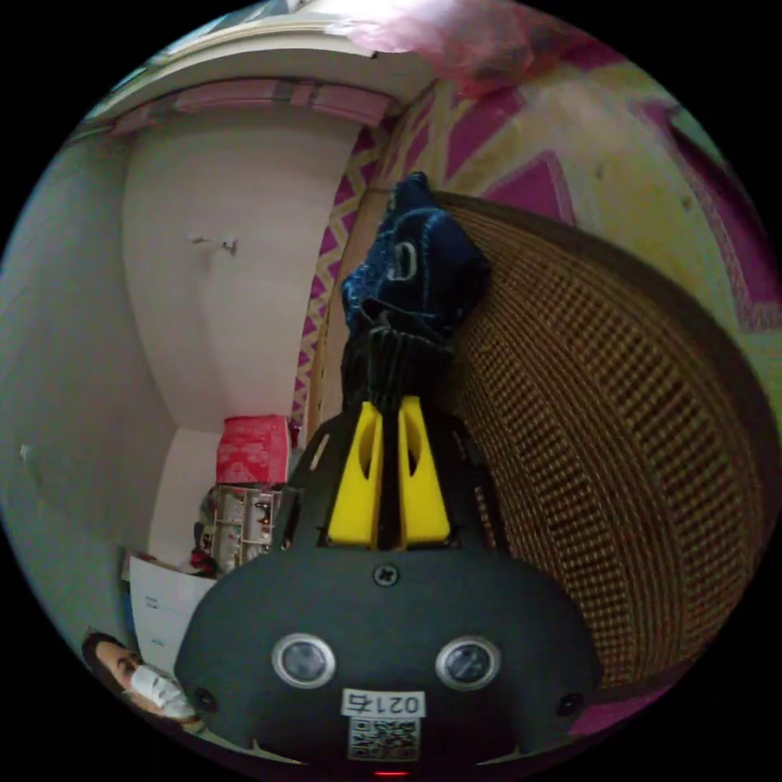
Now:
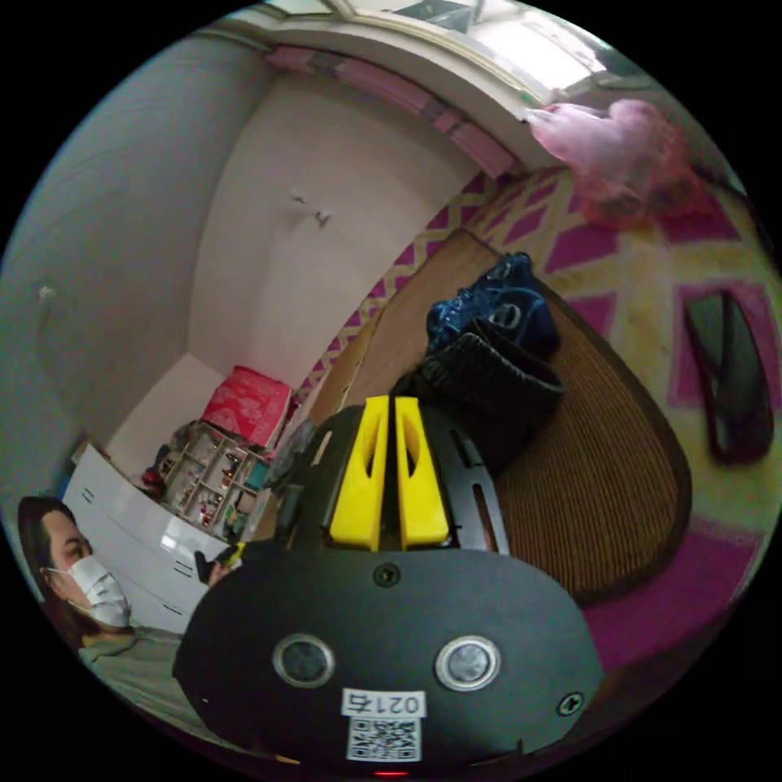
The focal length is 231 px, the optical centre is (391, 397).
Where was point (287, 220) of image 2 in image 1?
[201, 265]
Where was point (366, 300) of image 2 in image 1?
[310, 302]
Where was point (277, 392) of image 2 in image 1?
[273, 426]
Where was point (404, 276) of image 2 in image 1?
[335, 262]
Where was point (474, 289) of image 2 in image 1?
[374, 245]
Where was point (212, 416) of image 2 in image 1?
[225, 476]
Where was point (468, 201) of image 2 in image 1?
[364, 160]
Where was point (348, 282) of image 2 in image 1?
[285, 293]
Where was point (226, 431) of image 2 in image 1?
[243, 484]
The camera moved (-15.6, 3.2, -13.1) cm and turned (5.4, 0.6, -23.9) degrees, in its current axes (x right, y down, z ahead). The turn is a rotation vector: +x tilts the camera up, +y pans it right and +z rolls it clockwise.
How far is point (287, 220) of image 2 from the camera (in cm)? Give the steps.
Match in image 1: (201, 265)
Lens distortion: too large to triangulate
Estimated depth ≈ 187.7 cm
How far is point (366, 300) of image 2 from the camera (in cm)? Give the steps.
Match in image 1: (310, 302)
Lens distortion: too large to triangulate
Estimated depth ≈ 246.6 cm
